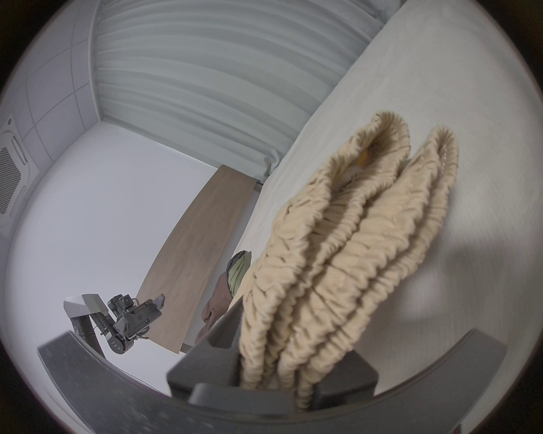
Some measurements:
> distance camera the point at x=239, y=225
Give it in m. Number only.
1.150
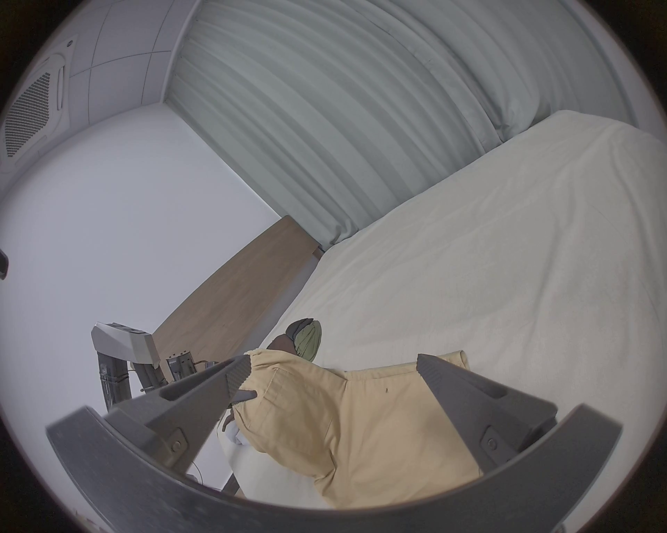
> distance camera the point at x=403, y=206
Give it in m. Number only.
1.010
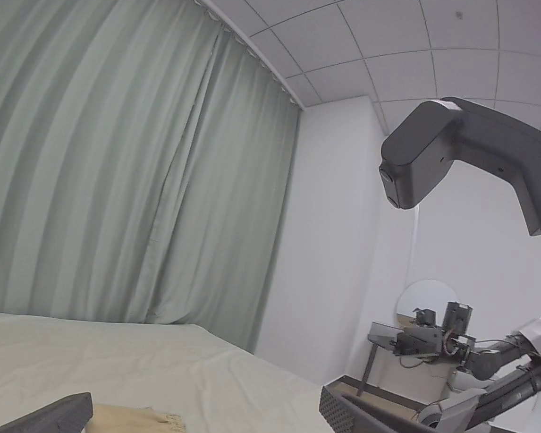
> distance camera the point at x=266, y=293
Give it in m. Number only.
2.379
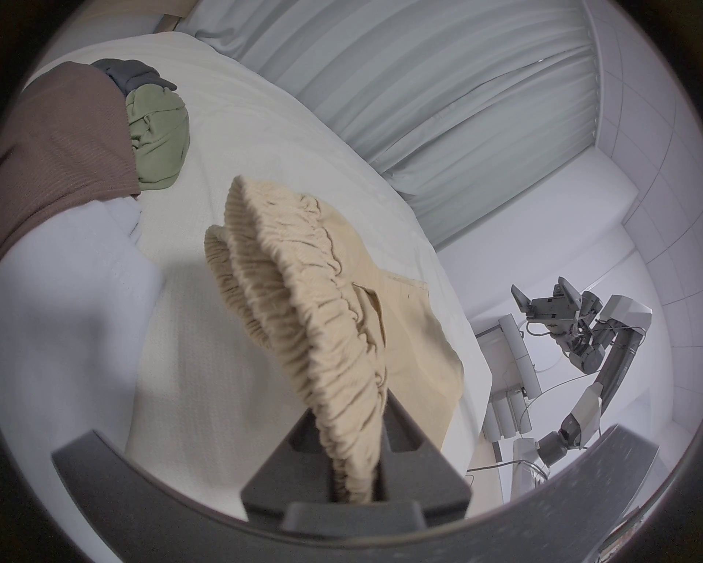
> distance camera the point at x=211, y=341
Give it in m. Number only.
0.106
